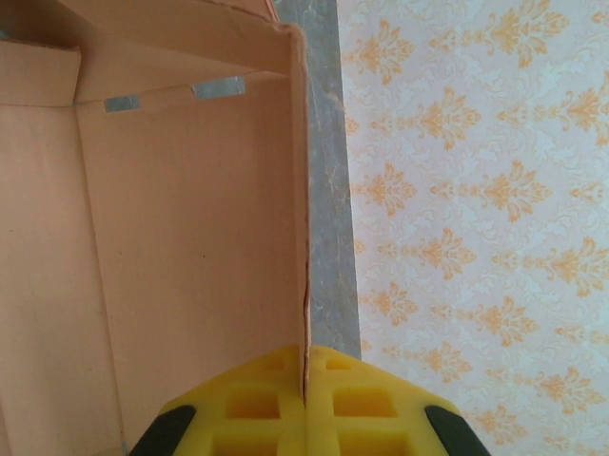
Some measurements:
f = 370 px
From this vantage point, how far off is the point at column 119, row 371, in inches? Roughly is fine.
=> It's roughly 7 inches from the lens.
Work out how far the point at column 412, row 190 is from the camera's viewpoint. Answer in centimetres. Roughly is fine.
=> The point at column 412, row 190 sits about 40 centimetres away.
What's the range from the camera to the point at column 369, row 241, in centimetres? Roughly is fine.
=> Roughly 45 centimetres from the viewpoint.
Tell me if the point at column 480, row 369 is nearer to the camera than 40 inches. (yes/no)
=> yes
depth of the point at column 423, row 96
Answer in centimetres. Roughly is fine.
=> Approximately 37 centimetres.
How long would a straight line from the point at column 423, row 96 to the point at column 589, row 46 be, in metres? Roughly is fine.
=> About 0.13 metres apart.
